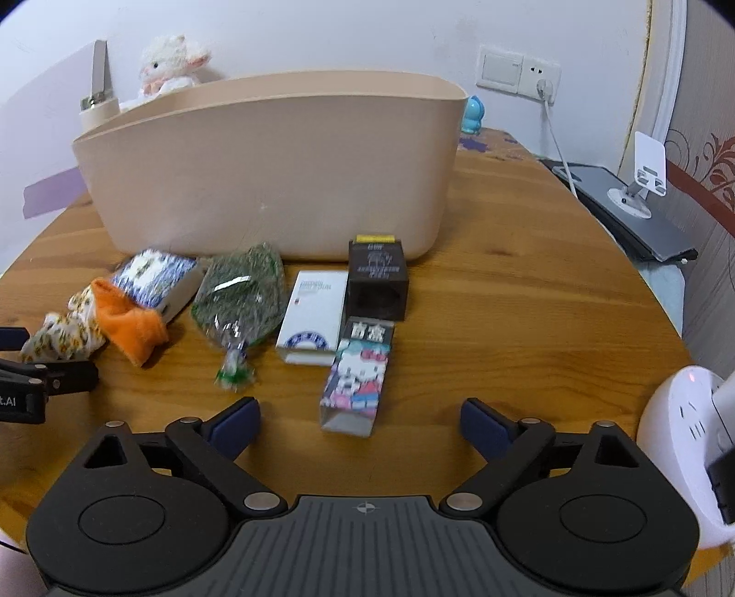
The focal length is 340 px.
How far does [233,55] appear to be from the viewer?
0.486 m

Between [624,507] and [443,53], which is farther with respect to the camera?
[443,53]

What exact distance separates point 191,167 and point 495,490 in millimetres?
216

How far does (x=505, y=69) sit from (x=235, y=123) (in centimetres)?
61.7

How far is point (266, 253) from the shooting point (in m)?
0.206

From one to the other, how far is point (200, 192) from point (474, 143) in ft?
1.515

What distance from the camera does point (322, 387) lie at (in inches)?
6.75

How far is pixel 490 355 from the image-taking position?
18.7 centimetres

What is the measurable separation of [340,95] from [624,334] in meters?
0.244

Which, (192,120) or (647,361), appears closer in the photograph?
(192,120)

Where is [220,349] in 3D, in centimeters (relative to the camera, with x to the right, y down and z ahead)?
(-8.2, 1.5, 18.4)

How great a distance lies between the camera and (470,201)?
0.325 meters

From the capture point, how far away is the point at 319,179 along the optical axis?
0.597 feet

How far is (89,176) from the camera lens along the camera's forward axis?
178 mm

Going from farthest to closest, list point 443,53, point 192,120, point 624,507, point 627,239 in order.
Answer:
point 443,53 → point 627,239 → point 192,120 → point 624,507

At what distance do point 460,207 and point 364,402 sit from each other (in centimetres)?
24.6

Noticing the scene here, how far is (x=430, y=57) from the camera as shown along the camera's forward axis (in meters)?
0.496

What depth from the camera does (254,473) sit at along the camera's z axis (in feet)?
0.452

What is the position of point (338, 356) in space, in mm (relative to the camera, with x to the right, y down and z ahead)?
(-11, 15, 155)

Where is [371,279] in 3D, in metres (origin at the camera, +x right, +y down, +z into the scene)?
(0.004, -0.023, 0.181)

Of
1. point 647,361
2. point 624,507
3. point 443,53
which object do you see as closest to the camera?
point 624,507

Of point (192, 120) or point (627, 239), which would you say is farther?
point (627, 239)
